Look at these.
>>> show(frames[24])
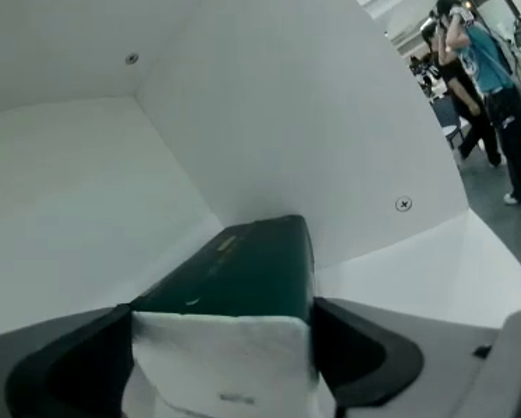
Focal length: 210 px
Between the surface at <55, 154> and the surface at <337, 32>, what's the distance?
24.6cm
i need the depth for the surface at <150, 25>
13.4cm
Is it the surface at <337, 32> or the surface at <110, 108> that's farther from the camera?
The surface at <110, 108>
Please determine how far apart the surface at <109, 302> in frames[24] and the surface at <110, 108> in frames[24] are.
19.5cm
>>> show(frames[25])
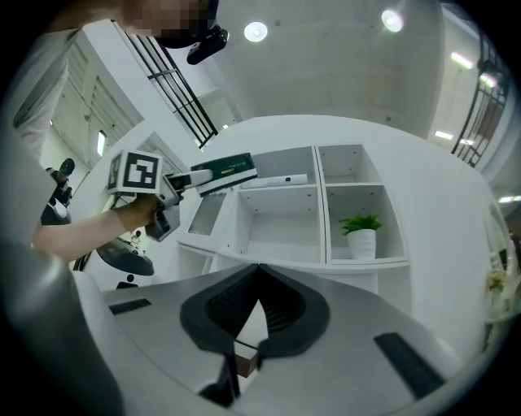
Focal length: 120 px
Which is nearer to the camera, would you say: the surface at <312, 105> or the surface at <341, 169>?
The surface at <341, 169>
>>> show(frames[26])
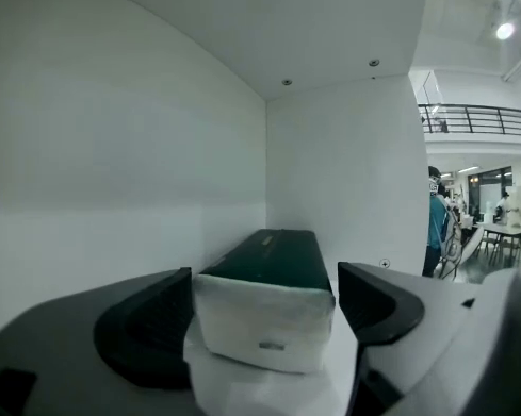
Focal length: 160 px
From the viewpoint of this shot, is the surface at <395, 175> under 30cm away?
Yes
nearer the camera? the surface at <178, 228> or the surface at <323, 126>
The surface at <178, 228>
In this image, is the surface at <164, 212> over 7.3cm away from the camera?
Yes
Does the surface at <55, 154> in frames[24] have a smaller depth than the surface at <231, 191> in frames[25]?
Yes
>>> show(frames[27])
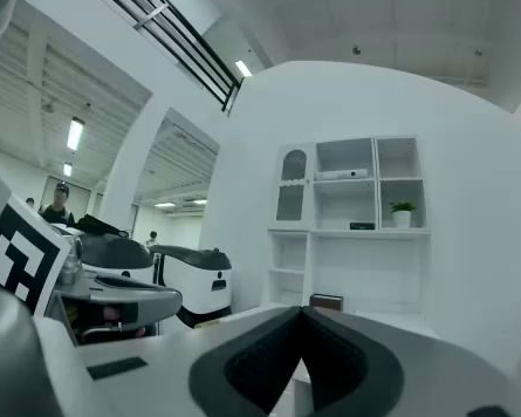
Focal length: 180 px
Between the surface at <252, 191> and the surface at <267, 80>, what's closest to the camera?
The surface at <252, 191>
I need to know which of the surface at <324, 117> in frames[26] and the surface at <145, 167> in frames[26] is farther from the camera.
The surface at <324, 117> in frames[26]
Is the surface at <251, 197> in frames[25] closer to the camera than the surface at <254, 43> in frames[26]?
No
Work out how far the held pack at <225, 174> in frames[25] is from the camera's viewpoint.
28.4cm
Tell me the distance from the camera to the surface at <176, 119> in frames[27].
189.9cm
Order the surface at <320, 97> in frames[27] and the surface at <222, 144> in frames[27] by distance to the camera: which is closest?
The surface at <320, 97> in frames[27]
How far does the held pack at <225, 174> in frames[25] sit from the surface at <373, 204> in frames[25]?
63.6cm
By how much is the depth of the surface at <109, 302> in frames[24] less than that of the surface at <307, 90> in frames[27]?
162.2cm
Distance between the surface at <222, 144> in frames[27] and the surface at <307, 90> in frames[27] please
119.2cm
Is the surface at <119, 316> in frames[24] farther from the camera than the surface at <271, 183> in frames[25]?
No
